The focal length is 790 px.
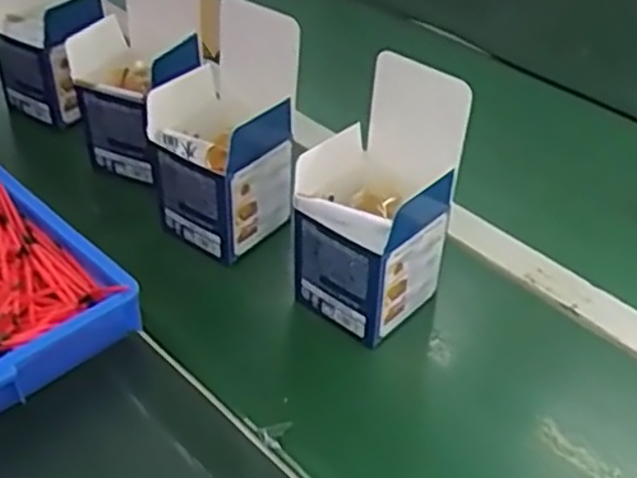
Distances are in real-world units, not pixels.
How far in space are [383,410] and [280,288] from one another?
124mm

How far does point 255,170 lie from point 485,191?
21.82 inches

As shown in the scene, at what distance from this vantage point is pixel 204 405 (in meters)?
0.521

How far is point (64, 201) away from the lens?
0.776 m

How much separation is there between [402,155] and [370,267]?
0.089 metres

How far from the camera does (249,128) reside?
23.72 inches

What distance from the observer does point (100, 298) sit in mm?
548

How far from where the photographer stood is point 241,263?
2.127ft

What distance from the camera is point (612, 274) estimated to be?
1026 millimetres

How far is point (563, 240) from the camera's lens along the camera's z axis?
3.633ft

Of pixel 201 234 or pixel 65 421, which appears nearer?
pixel 65 421

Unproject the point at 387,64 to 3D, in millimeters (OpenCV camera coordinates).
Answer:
(49, -123, 557)

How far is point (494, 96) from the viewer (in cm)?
100.0

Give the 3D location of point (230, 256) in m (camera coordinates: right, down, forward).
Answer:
(-0.073, 0.014, 0.660)

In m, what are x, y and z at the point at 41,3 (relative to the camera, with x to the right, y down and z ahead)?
(-0.250, -0.213, 0.726)

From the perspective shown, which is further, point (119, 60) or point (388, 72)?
point (119, 60)

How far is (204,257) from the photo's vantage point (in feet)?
2.172

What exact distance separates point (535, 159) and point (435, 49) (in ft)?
0.669

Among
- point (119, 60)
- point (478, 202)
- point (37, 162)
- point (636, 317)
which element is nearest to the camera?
point (636, 317)

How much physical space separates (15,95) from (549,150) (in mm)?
653

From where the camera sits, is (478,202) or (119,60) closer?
(119,60)

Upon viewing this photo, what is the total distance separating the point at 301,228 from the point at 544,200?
61.0cm

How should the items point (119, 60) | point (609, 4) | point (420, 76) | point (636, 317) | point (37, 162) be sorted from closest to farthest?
point (420, 76), point (636, 317), point (119, 60), point (37, 162), point (609, 4)
